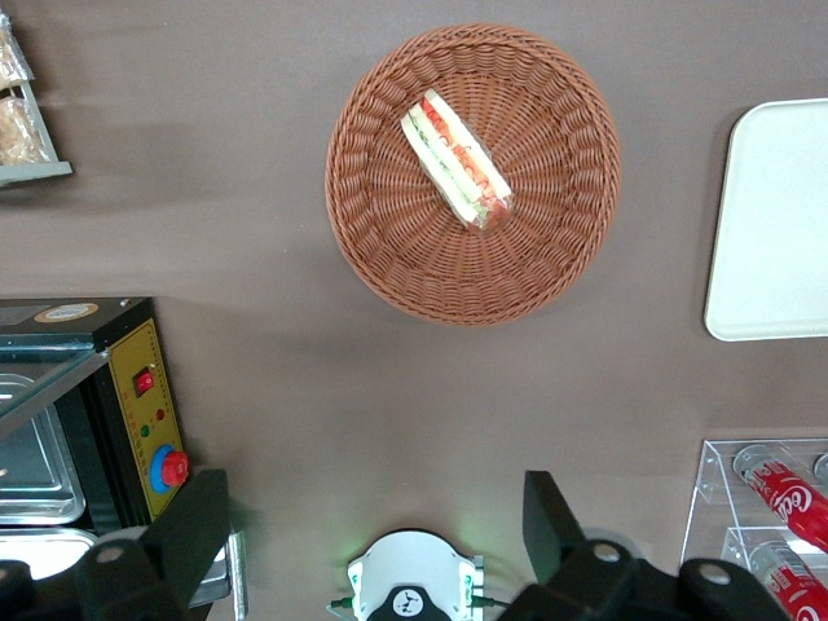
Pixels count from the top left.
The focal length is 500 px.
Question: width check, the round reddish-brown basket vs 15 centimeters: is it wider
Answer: Yes

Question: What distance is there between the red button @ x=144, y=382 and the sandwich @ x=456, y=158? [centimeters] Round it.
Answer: 43 centimeters

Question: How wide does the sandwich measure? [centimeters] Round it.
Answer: 5 centimeters

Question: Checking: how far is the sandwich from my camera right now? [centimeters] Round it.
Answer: 45 centimeters

